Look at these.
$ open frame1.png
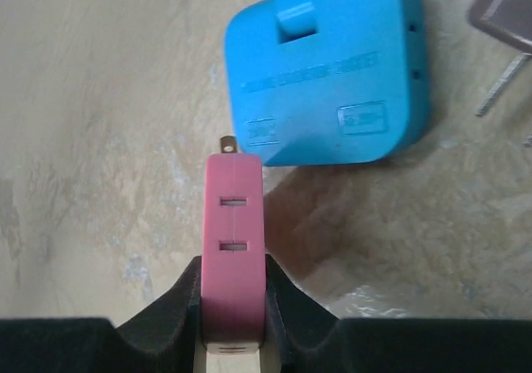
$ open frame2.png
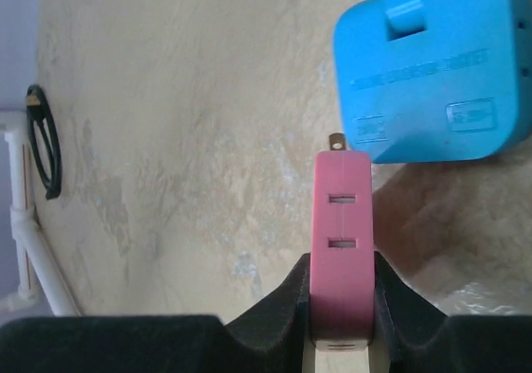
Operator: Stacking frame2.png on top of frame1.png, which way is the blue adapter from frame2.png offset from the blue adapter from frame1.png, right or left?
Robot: right
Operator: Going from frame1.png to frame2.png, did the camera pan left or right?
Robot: left
